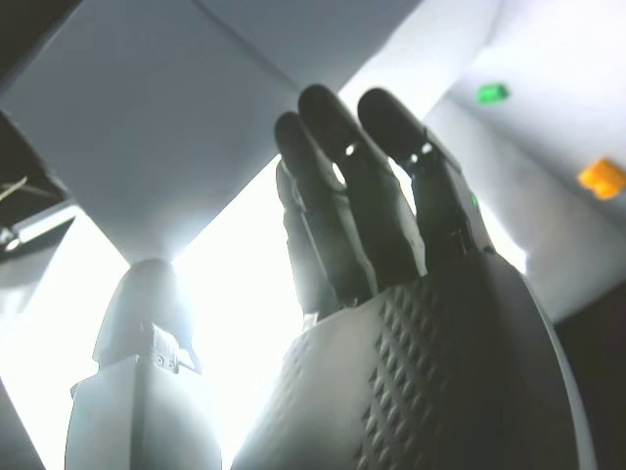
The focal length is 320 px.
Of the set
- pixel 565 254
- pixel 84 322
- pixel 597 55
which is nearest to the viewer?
pixel 597 55

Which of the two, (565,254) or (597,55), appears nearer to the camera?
(597,55)

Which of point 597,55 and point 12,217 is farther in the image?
point 12,217

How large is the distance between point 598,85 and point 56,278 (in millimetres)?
737

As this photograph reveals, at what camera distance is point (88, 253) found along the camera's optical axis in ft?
1.712

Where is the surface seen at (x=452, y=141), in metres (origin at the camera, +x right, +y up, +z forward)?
(0.144, 0.133, 0.396)

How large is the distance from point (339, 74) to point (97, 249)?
53.6 cm

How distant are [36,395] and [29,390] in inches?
0.65

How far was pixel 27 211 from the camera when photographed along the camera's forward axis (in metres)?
0.447

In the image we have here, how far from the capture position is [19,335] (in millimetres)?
527

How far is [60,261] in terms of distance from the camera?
51.7 cm

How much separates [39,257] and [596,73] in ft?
2.425

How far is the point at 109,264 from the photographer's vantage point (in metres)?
0.516

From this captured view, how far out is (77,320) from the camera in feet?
1.690

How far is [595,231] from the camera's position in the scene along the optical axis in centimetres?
35.8

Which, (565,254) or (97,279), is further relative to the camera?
(97,279)

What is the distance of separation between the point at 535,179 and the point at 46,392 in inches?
30.55

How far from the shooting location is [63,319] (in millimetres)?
520

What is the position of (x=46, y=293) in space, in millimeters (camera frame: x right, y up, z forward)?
(-476, -72, 524)

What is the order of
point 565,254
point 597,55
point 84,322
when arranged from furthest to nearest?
point 84,322
point 565,254
point 597,55

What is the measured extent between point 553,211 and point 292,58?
13.43 inches

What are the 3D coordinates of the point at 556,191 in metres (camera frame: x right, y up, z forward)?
(0.254, 0.067, 0.369)

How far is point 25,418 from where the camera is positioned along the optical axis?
0.503 metres
